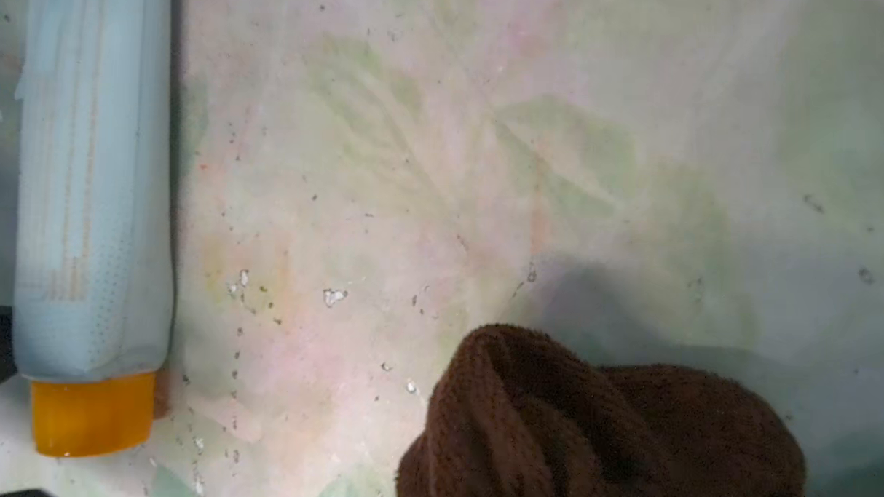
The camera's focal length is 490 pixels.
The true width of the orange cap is 20 millimeters.
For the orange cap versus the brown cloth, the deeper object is the orange cap.
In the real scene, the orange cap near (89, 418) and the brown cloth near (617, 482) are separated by 141 millimeters, point to point.
